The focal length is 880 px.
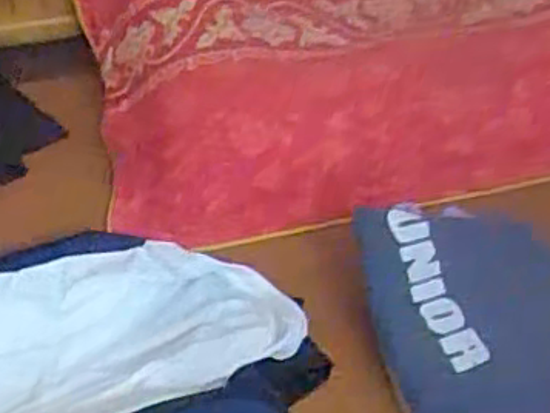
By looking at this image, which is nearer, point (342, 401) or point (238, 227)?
point (342, 401)

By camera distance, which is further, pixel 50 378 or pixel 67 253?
pixel 67 253

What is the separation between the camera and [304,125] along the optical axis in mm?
828

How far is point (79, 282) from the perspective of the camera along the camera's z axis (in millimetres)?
704

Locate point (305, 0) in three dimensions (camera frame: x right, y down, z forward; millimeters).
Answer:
(34, -227, 966)

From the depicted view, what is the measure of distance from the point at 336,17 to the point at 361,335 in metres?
0.382

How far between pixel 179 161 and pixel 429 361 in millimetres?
305

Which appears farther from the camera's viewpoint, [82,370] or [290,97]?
[290,97]

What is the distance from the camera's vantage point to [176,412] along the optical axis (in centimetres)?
60.6

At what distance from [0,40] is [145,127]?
0.292m

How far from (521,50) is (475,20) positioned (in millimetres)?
59

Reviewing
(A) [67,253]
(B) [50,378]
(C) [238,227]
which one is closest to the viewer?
(B) [50,378]

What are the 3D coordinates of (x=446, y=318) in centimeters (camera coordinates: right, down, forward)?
(13.3, 8.7, 69.8)

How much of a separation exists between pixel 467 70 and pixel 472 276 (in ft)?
0.879

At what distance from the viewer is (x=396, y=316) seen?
0.705 metres

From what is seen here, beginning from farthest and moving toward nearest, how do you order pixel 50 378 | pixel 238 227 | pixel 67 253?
pixel 238 227 > pixel 67 253 > pixel 50 378

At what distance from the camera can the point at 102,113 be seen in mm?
904

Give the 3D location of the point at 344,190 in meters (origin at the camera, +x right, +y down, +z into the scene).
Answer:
(0.064, -0.015, 0.825)

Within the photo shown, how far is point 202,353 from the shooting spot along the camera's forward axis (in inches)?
26.55

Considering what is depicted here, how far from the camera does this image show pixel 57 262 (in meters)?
0.711

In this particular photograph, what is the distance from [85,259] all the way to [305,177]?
224 millimetres

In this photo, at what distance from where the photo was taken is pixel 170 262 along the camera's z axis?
0.731 m

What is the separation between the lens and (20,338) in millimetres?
665
